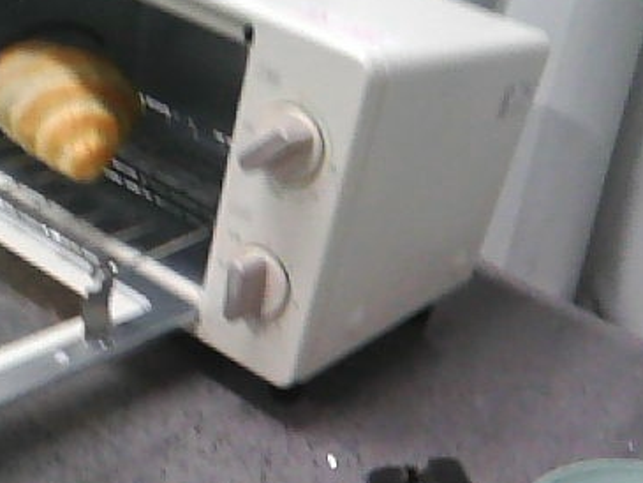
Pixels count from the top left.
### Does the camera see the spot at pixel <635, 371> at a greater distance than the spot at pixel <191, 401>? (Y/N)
Y

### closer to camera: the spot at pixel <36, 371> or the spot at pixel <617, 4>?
spot at pixel <36, 371>

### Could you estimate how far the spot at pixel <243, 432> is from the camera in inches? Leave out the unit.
17.6

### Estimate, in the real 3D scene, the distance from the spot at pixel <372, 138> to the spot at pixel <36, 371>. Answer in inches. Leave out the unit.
7.2

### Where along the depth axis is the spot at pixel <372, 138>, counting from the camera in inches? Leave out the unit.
15.2

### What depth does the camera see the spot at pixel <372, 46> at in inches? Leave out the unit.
15.0

